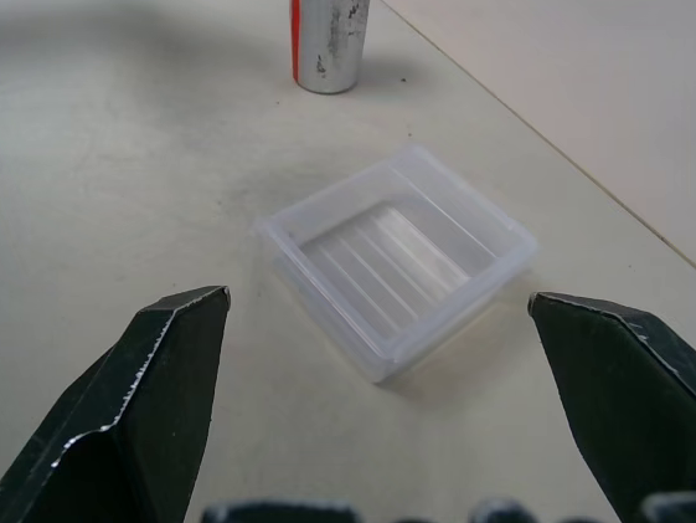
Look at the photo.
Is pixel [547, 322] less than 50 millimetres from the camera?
no
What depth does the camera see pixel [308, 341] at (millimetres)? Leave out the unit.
216
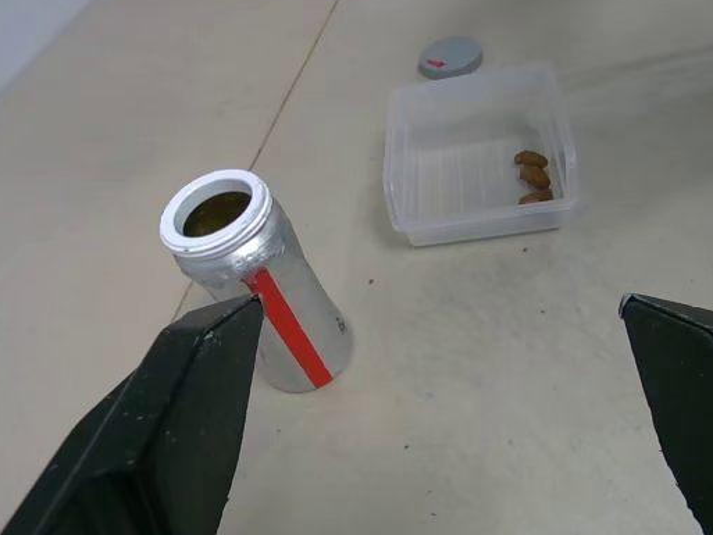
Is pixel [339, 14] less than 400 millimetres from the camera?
no
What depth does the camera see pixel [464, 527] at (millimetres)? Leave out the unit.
224
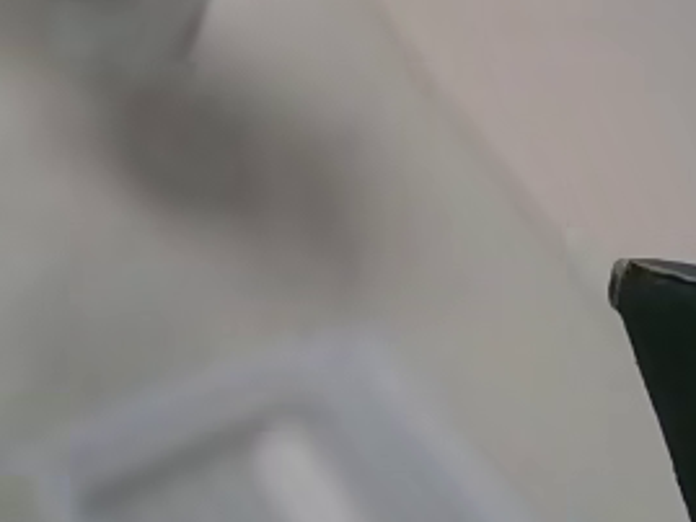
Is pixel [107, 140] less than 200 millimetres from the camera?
no
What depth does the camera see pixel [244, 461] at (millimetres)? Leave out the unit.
291
